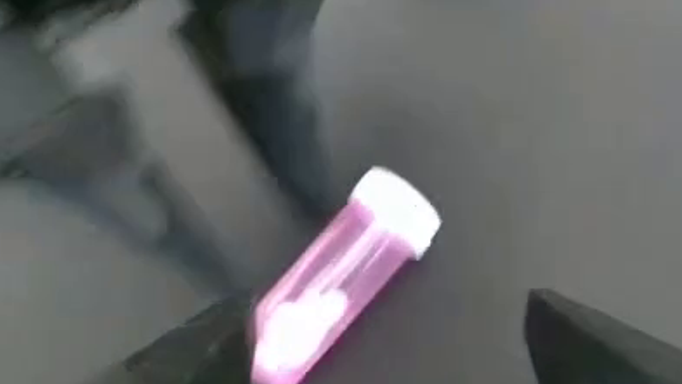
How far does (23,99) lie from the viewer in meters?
0.102

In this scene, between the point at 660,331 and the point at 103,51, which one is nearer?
the point at 660,331

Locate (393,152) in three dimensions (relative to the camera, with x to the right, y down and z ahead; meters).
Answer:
(0.018, -0.013, 0.193)

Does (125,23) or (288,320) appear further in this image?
(125,23)

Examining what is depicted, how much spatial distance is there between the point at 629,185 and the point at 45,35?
0.153m

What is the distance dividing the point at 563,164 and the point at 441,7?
0.284 feet

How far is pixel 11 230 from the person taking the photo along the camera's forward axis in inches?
8.79

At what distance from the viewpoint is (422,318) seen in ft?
0.519

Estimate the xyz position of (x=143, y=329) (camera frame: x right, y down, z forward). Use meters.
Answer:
(-0.065, 0.045, 0.181)

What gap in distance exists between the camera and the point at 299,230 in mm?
185

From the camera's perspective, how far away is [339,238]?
0.526 ft

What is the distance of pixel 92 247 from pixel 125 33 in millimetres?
117

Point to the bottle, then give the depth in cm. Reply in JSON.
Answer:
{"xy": [342, 271], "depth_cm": 15.8}

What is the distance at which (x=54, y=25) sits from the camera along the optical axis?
0.393 feet

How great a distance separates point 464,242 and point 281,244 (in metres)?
0.059

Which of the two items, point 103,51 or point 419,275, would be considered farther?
point 103,51

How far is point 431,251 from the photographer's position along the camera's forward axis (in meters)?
0.169

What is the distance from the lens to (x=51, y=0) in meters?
0.118
